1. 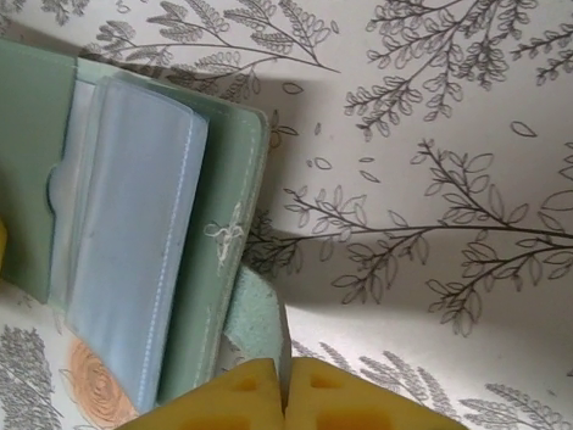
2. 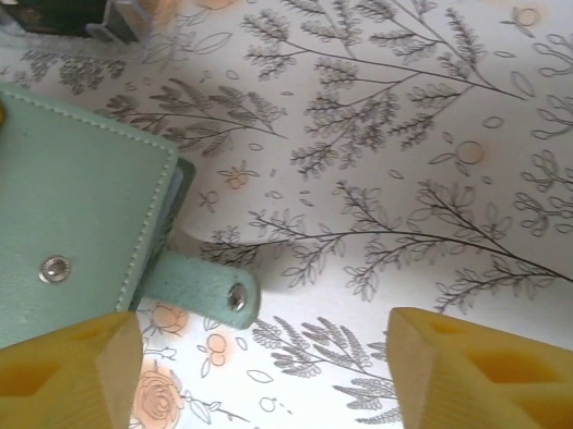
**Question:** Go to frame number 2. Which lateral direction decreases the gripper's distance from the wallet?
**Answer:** left

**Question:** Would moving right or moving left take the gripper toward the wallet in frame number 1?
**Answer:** left

